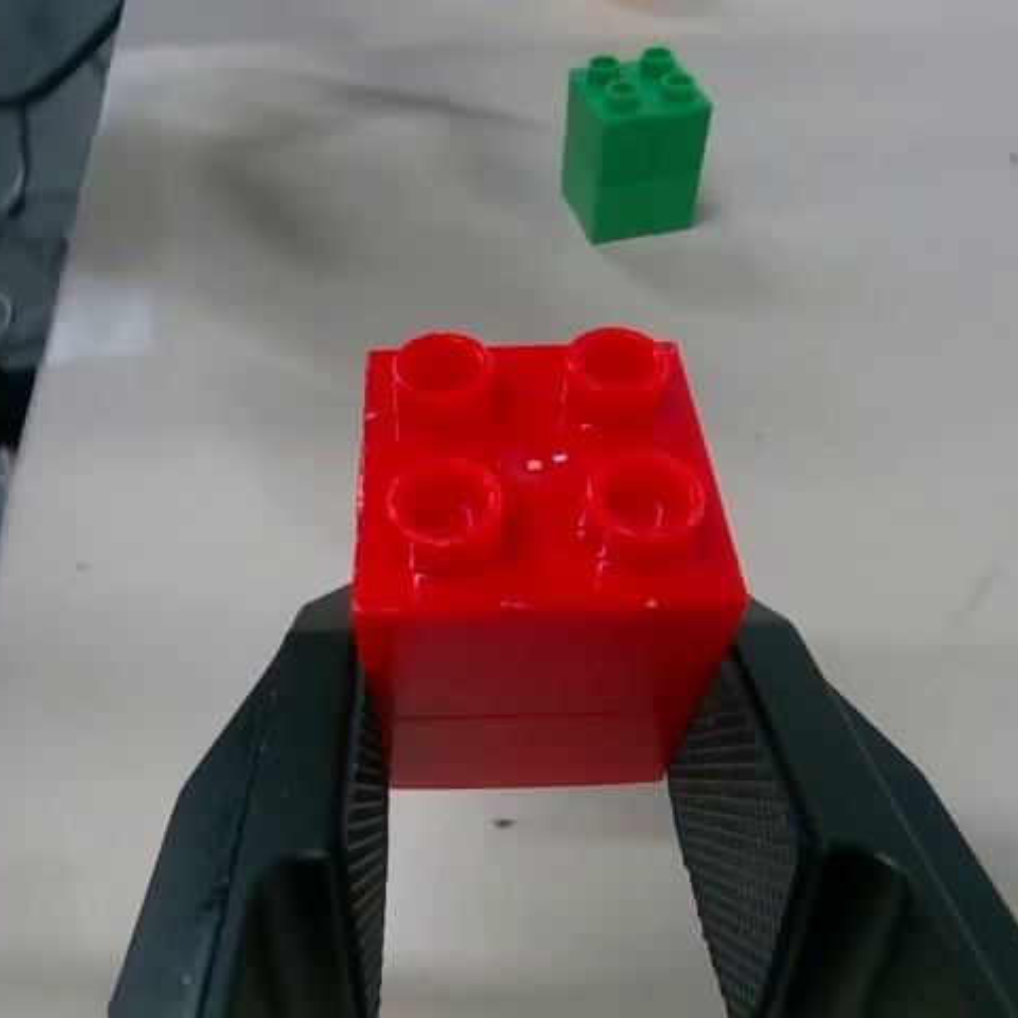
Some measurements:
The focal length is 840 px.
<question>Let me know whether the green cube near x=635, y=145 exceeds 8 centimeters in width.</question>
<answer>no</answer>
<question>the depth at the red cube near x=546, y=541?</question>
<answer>around 7 centimeters</answer>
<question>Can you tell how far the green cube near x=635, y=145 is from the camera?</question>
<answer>around 22 centimeters</answer>
